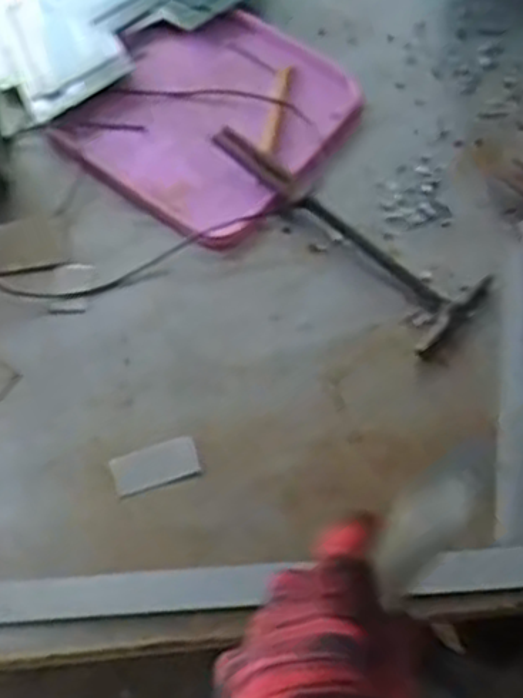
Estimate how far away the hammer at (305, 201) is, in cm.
73.2
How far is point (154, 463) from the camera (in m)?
0.645
